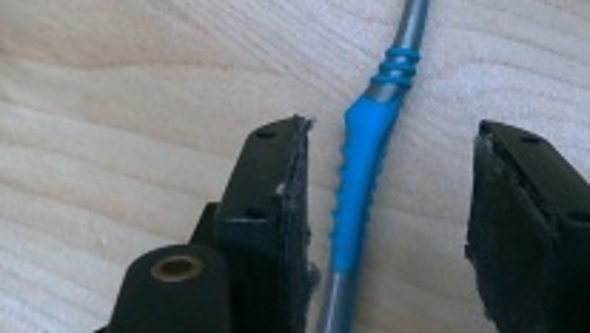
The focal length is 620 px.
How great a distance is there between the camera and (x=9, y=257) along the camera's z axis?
5.76 inches

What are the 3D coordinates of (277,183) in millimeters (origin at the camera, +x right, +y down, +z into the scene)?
(-2, 2, 81)

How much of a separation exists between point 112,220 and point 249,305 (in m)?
0.077

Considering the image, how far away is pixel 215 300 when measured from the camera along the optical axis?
2.61 inches

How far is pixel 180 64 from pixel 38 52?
35 mm

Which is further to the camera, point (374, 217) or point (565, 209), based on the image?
point (374, 217)

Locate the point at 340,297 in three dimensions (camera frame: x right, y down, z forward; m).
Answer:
(0.010, 0.027, 0.128)

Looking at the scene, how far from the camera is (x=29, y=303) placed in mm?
144

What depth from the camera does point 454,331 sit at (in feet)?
0.440

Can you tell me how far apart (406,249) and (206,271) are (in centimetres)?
7.6

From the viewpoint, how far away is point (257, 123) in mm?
146

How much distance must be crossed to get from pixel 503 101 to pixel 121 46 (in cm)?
9.2

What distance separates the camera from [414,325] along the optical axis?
0.135m

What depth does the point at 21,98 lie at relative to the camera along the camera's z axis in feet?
0.502

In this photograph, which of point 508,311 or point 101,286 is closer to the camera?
point 508,311

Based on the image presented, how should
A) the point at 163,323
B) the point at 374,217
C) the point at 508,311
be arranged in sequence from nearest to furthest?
the point at 163,323 < the point at 508,311 < the point at 374,217

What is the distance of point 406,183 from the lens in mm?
141

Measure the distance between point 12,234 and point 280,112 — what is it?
0.221 ft

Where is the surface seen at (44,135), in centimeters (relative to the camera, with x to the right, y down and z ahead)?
(-5.9, -0.8, 15.1)

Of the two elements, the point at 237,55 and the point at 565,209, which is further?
the point at 237,55

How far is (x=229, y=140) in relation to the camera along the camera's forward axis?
0.146m

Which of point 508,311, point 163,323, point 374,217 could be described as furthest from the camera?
point 374,217
